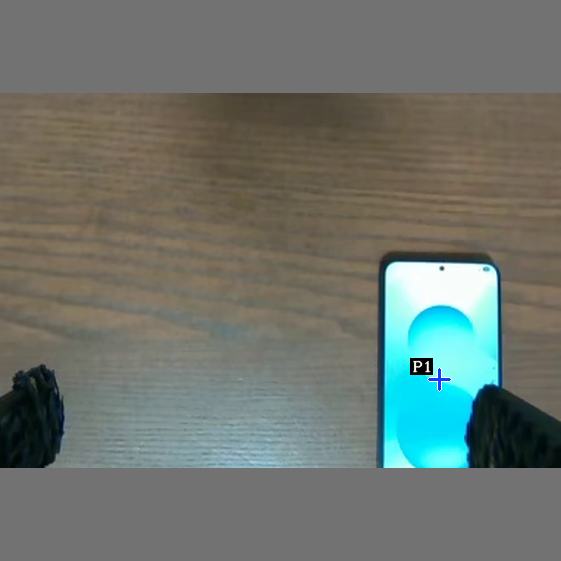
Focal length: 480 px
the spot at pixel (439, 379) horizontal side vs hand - right
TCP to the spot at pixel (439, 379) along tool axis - 15.2 centimeters
